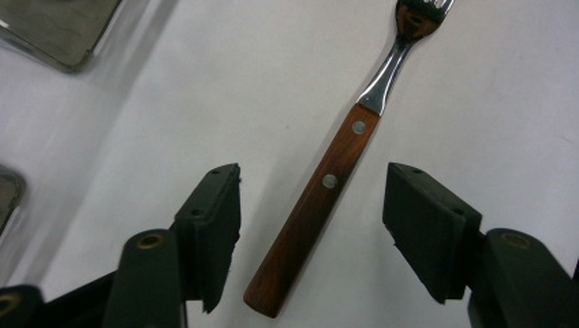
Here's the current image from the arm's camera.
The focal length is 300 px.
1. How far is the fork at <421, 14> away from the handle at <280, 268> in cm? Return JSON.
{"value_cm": 13.3}
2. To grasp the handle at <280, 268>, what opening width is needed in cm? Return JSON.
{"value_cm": 1.5}
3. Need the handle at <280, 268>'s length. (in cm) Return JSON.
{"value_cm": 9.7}
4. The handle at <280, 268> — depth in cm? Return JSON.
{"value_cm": 12.3}
